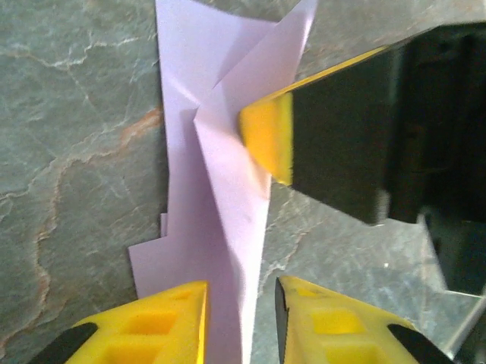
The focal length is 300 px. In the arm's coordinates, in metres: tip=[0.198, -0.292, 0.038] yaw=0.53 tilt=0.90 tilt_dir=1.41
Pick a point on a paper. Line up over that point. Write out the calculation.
Paper: at (227, 204)
Going straight down, the gripper lands at: (199, 284)
Offset right in the picture ≈ 0.012 m
Offset up in the picture ≈ 0.032 m
Picture right, in the arm's axes = (cos(yaw), sin(yaw)) = (cos(0.53), sin(0.53)) = (0.863, 0.506)
Picture up, in the arm's axes = (-sin(yaw), cos(yaw)) = (-0.506, 0.863)
Move = offset right * picture right + offset up * picture up = 0.012 * (0.863, 0.506) + 0.032 * (-0.506, 0.863) = (-0.006, 0.034) m
New position = tip + move = (0.198, -0.292) + (-0.006, 0.034) = (0.192, -0.258) m
Distance to move = sqrt((-0.006)^2 + 0.034^2) = 0.035 m
Lined up before moving (within 0.02 m)? 0.035 >= 0.02, so no
